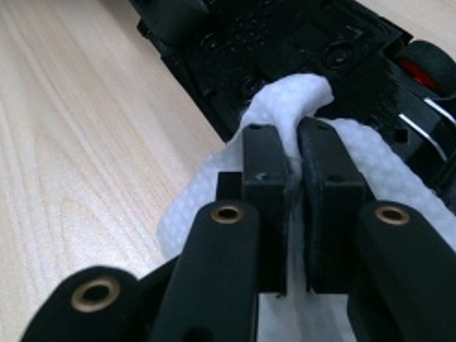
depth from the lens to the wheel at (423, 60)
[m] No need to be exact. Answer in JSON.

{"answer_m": 0.10}

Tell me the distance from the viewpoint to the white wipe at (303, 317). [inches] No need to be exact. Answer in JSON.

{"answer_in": 3}

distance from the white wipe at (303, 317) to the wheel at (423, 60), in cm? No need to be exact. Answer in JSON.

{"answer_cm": 7}

